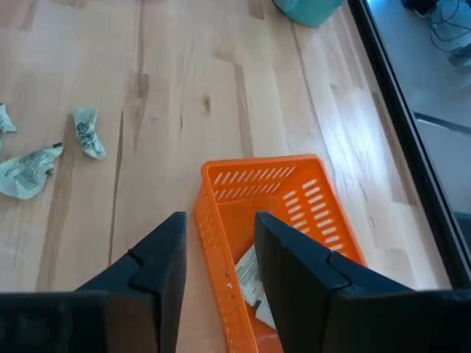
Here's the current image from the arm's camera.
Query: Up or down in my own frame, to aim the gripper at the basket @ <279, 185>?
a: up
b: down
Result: b
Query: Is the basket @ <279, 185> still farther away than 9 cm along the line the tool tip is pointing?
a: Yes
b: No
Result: a
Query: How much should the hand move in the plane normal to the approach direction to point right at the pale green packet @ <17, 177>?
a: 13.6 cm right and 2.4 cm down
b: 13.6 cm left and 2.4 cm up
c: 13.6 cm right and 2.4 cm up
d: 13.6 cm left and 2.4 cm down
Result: d
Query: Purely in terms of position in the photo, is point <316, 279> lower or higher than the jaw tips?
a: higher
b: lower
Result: b
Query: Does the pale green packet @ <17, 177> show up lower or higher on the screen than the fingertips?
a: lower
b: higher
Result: b
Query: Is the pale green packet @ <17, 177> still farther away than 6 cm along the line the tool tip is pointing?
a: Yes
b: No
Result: a
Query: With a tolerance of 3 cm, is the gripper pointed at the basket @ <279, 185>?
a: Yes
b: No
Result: b
